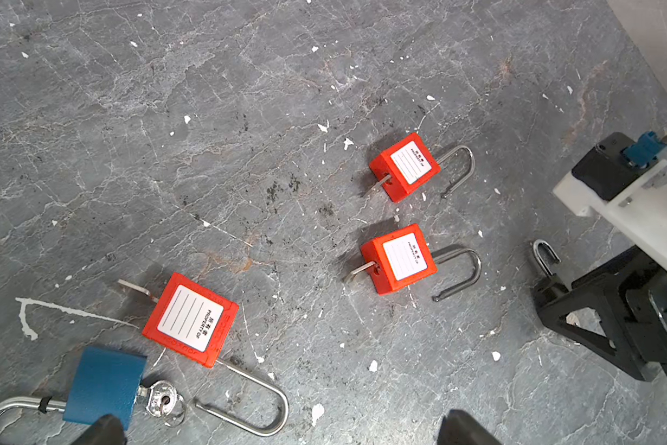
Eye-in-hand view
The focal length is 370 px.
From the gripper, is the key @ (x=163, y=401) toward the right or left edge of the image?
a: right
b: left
b
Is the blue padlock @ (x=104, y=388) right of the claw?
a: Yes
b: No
b
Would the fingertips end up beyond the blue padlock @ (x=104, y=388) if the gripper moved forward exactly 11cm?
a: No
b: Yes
b
